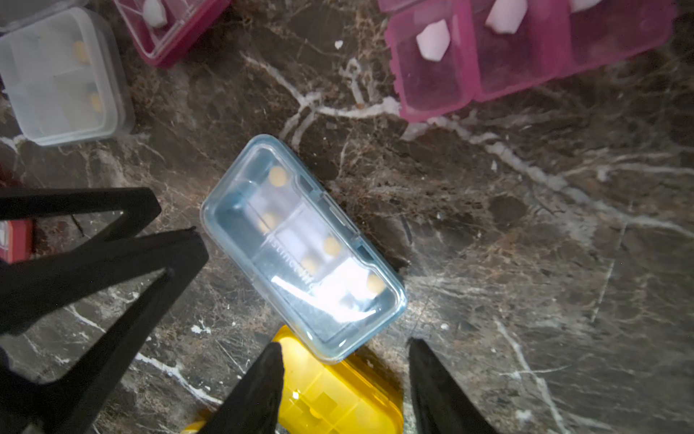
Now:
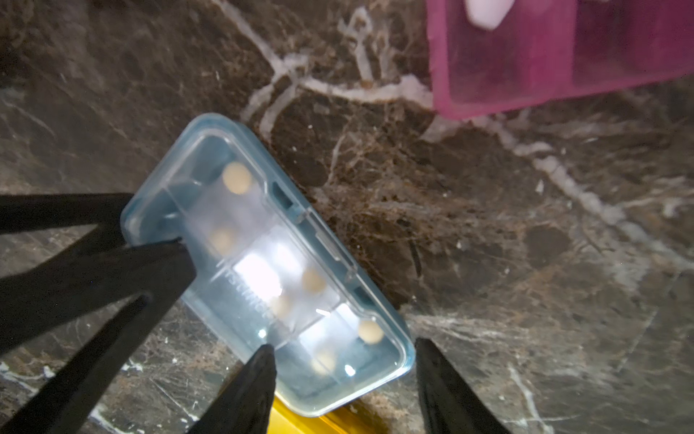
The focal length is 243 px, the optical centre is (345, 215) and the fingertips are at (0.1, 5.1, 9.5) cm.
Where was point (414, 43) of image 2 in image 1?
[389, 76]
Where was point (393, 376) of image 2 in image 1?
[391, 316]
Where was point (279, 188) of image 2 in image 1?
[304, 179]
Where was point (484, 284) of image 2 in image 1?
[462, 247]
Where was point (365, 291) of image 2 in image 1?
[366, 249]
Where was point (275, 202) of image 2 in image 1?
[302, 188]
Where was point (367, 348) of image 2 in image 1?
[373, 297]
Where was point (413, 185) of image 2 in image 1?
[399, 173]
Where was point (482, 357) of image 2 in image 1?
[470, 311]
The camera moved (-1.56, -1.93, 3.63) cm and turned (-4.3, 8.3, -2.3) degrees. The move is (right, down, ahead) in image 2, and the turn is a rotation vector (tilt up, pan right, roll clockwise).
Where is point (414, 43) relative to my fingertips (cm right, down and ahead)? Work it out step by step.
Same point in image 1: (389, 76)
Lens distortion: small
With the camera's turn undone = (389, 76) rotated by (4.3, -8.3, 2.3) degrees = (361, 55)
Shift in x = 361 − 414 = -53 px
Pixels from centre = 361 − 345 = 16 px
Depth = (focal length × move right − pixels from centre × move ahead) ÷ shift = (243 × (-1.56) − 16 × 3.63) ÷ (-53) = (-379.08 − 58.08) ÷ (-53) = -437.16 ÷ (-53) = 8.2 cm
Right of the camera ≈ 2.3 cm
Down from the camera ≈ -5.4 cm
Offset = (right, down, depth) − fingertips = (2.3, -5.4, 8.2) − (0.1, 5.1, 9.5) = (2.2, -10.5, -1.3) cm
Between the fingers? no
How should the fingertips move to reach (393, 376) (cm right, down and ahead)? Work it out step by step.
Same point in image 1: (391, 316)
Lens distortion: small
With the camera's turn undone = (391, 316) rotated by (4.3, -8.3, 2.3) degrees = (351, 295)
Shift in y = 295 − 376 = -81 px
Pixels from centre = 295 − 215 = 80 px
Depth = (focal length × move down − pixels from centre × move ahead) ÷ shift = (243 × (-1.93) − 80 × 3.63) ÷ (-81) = (-468.99 − 290.4) ÷ (-81) = -759.39 ÷ (-81) = 9.4 cm
Right of the camera ≈ 1.8 cm
Down from the camera ≈ 5.8 cm
Offset = (right, down, depth) − fingertips = (1.8, 5.8, 9.4) − (0.1, 5.1, 9.5) = (1.7, 0.7, -0.1) cm
Between the fingers? yes
